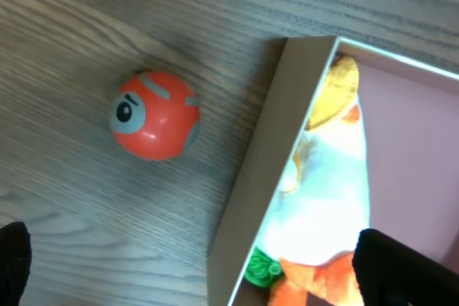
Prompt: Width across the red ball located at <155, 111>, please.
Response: 5.3cm

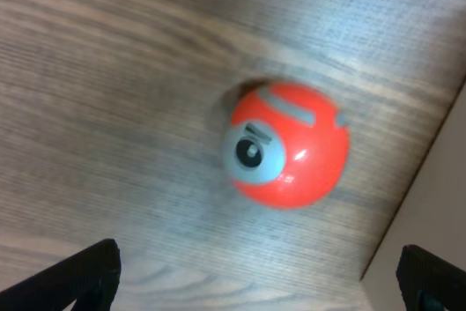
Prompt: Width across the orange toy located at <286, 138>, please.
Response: 5.0cm

